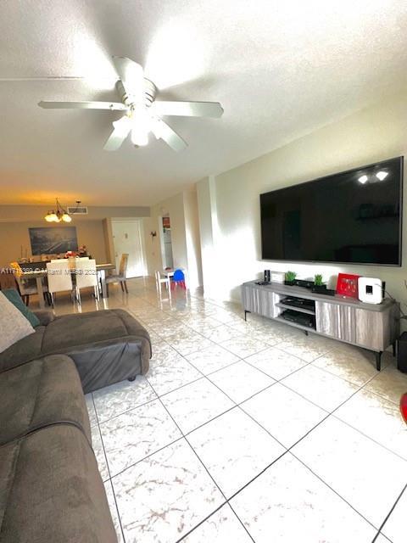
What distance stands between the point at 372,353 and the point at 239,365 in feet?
4.26

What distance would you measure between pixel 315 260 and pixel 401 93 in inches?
63.6

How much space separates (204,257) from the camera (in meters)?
4.76

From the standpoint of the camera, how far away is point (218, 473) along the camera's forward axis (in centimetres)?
121

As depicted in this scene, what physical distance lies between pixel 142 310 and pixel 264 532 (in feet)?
11.7

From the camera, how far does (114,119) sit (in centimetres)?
214

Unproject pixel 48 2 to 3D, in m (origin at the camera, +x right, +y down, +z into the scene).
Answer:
(-0.73, -1.26, 1.09)

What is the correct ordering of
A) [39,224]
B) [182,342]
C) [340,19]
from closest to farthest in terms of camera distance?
[340,19] < [182,342] < [39,224]

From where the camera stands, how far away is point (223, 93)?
1.85 metres

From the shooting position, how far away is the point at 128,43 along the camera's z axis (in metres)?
1.35

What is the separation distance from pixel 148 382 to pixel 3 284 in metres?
4.62

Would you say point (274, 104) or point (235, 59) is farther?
point (274, 104)

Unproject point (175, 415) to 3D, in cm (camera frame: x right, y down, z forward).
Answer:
(-20, 101, 164)

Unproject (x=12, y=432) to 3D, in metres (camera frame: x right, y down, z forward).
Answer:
(-0.80, 0.68, 0.98)

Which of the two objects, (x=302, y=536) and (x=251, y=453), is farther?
(x=251, y=453)

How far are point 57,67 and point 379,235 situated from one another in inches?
110

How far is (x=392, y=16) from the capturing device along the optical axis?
128 centimetres

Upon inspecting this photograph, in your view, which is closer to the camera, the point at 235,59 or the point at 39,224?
the point at 235,59

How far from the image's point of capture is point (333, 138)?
8.19 ft

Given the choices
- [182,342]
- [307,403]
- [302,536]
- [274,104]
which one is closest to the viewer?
[302,536]

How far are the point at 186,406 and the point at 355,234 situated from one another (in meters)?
2.20

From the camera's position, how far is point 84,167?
3352 mm

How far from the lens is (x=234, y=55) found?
1.47 metres
